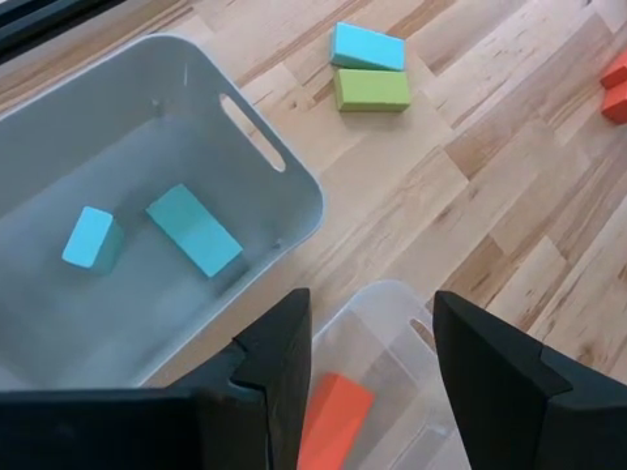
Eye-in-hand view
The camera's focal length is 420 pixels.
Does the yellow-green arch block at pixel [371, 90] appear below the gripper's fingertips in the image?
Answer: no
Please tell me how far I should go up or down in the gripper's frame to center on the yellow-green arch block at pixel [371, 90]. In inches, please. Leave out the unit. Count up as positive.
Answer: 2
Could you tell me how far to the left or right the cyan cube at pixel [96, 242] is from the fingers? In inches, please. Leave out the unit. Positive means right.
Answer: -6
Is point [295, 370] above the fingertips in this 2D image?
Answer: no
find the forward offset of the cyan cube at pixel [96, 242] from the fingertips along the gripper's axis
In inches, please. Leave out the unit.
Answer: 4
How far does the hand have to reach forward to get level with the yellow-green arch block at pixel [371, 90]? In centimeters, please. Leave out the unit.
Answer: 27
